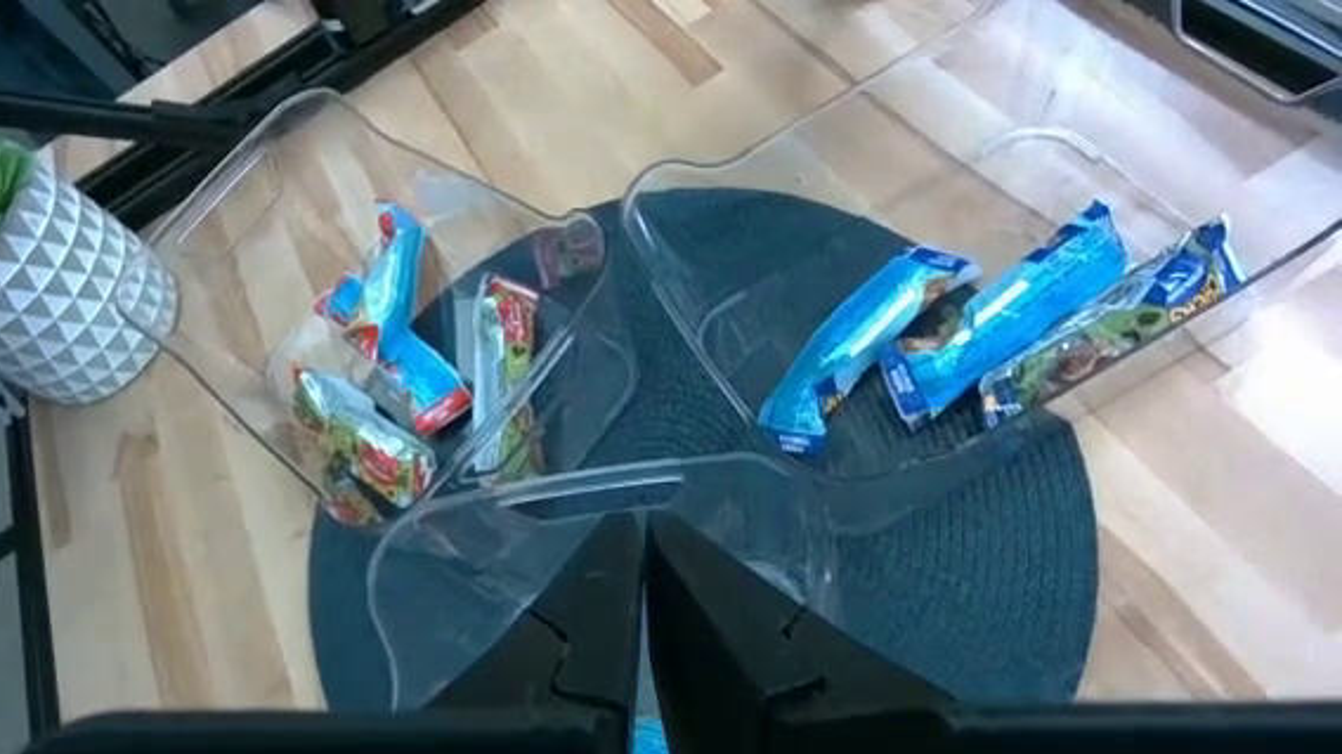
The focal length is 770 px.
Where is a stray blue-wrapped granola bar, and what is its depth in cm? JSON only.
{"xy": [1071, 270], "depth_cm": 33.9}
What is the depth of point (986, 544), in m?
0.325
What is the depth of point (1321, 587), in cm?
28.8
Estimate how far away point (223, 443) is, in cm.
48.3
